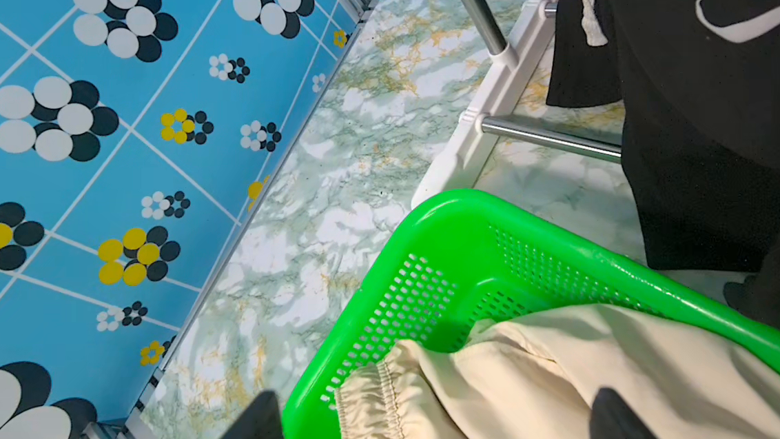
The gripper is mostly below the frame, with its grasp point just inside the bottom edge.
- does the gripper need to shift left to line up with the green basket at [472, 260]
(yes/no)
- No.
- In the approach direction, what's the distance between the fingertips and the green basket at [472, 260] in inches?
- 10.8 in.
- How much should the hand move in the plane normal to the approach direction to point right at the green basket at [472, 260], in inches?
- Right by 1.7 in and down by 7.1 in.
